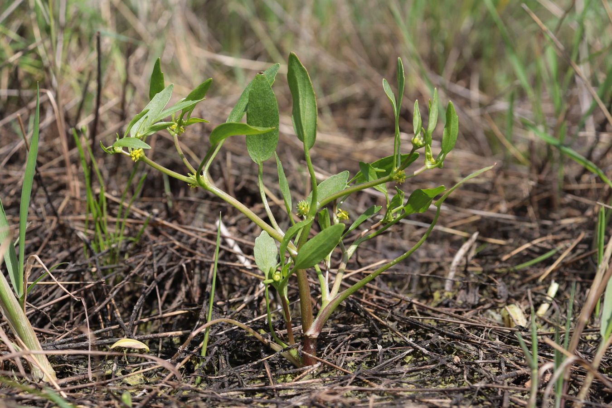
- what is distance of the yellow withered leaf at 130,344 to the camera
- about 20.5 cm
- Straight-line distance, the green grass blade at 26,198 to the green plant at 313,206?
- about 8.7 cm
- Length of the straight line joining the yellow withered leaf at 130,344 and the green leaf at 302,101?
- about 9.6 cm
- What's the depth to the green stem at 363,283?
- about 19.9 cm
- the camera and the green grass blade at 26,198 more than 40 cm apart?
- no
